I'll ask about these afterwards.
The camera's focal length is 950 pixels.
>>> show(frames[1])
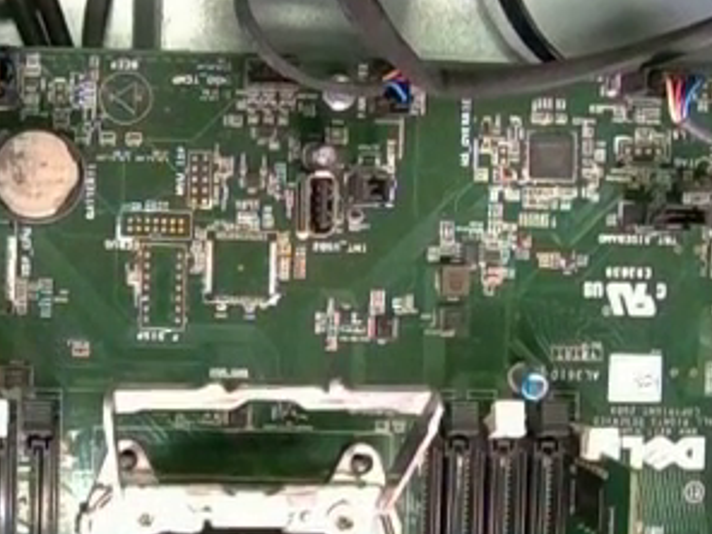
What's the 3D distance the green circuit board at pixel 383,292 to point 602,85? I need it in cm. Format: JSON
{"value_cm": 7.3}
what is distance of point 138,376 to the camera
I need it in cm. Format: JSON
{"value_cm": 22.1}
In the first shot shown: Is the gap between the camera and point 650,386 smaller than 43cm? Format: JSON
{"value": true}
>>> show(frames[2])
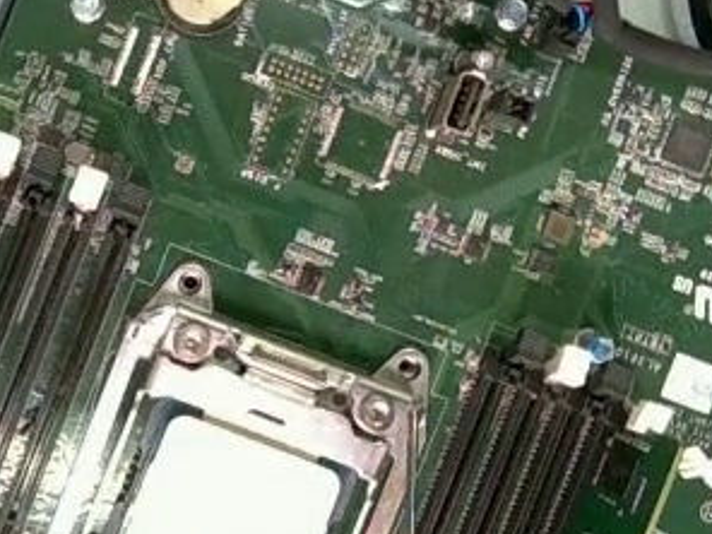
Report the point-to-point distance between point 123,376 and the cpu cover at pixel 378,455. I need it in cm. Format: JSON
{"value_cm": 6.2}
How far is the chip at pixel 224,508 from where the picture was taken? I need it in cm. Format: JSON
{"value_cm": 21.8}
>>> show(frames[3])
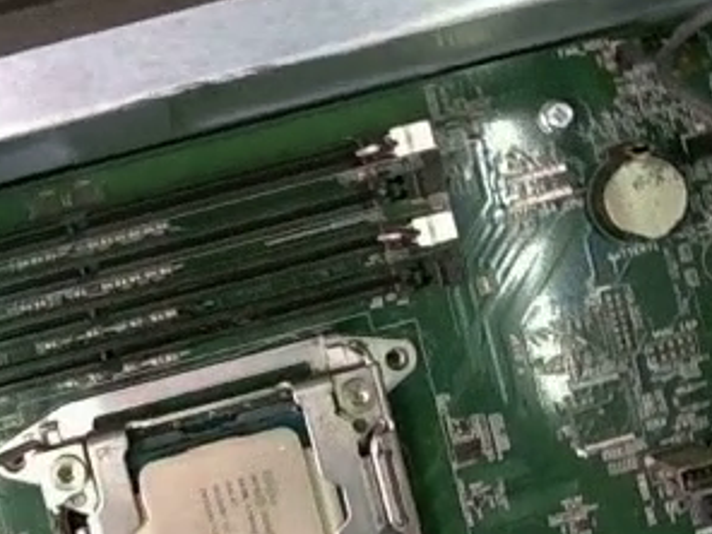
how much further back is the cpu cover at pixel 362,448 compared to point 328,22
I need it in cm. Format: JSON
{"value_cm": 15.1}
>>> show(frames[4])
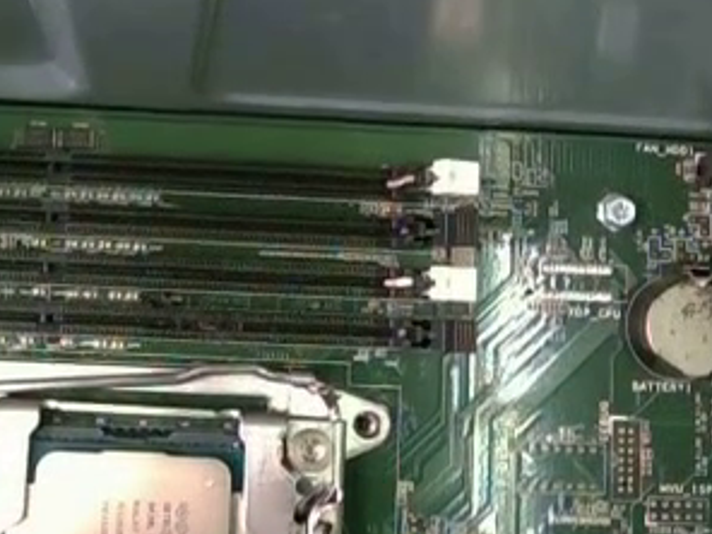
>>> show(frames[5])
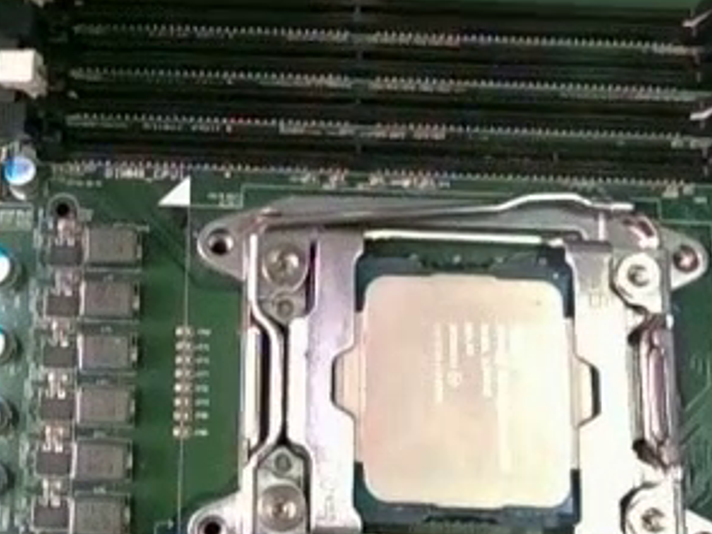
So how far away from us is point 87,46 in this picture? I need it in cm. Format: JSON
{"value_cm": 18.9}
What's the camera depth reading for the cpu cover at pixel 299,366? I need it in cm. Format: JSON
{"value_cm": 18.4}
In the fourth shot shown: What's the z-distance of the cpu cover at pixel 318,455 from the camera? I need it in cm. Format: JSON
{"value_cm": 19.2}
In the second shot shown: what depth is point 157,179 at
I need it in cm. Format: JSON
{"value_cm": 22.0}
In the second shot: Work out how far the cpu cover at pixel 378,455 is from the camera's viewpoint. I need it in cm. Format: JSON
{"value_cm": 22.6}
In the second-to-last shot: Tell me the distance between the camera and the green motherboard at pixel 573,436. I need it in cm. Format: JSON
{"value_cm": 21.0}
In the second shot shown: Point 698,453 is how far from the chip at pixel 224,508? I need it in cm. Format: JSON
{"value_cm": 11.6}
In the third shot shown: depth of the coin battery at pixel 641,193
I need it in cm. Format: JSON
{"value_cm": 23.8}
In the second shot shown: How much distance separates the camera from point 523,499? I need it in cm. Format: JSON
{"value_cm": 23.6}
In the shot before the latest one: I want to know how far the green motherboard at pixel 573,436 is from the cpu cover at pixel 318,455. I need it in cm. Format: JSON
{"value_cm": 5.5}
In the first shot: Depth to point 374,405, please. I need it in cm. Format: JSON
{"value_cm": 23.3}
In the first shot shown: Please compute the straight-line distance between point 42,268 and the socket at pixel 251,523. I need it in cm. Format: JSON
{"value_cm": 7.7}
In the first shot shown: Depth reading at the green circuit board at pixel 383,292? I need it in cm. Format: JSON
{"value_cm": 23.2}
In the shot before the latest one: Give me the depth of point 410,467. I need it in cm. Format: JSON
{"value_cm": 20.2}
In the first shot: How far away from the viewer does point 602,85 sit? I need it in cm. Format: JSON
{"value_cm": 24.1}
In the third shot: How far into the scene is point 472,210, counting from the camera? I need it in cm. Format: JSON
{"value_cm": 23.6}
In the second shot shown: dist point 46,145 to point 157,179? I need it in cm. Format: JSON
{"value_cm": 2.7}
